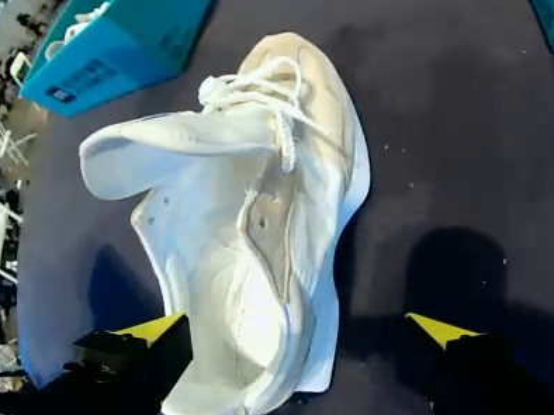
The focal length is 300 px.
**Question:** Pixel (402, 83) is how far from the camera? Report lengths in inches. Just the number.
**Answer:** 8.4

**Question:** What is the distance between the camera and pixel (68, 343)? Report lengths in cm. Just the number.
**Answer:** 36.7

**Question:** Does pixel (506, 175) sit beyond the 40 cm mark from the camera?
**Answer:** no

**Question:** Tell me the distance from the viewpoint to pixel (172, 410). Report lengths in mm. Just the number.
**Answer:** 112

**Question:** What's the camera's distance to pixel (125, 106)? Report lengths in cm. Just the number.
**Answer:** 38.6

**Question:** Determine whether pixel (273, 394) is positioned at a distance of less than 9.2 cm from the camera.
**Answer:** no

